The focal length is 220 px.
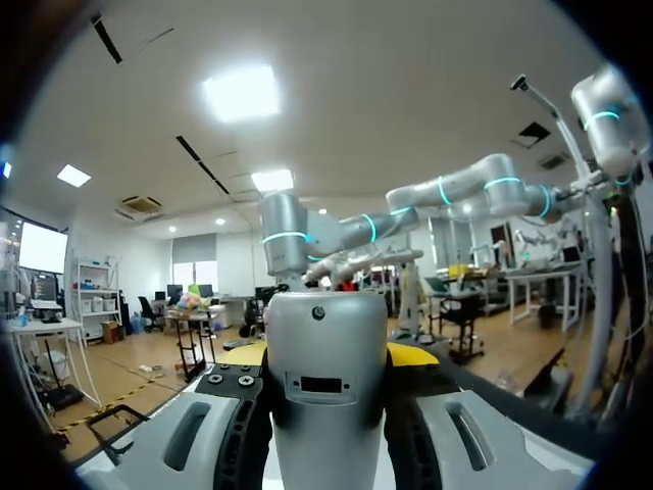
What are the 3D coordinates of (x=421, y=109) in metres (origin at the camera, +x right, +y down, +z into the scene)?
(0.971, -1.535, 1.806)

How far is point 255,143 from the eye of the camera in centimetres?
222.0

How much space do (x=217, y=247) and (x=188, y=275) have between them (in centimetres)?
105.8

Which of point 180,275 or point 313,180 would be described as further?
point 180,275

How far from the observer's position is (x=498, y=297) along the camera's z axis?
3.369 meters

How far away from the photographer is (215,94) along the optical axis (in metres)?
1.266

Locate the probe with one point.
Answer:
[328, 393]

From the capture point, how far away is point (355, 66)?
4.242 feet

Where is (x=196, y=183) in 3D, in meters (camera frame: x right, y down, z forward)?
(-2.100, -1.076, 2.763)

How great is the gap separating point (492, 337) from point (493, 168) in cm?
267.9

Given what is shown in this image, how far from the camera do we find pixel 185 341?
2.804 metres

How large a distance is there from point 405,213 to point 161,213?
15.501 feet

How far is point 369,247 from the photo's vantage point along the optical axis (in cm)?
157.6

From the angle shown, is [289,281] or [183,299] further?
[183,299]

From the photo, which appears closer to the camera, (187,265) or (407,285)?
(407,285)

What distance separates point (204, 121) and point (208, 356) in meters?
2.912

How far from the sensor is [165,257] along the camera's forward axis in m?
4.470

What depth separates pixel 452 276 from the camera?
13.510ft
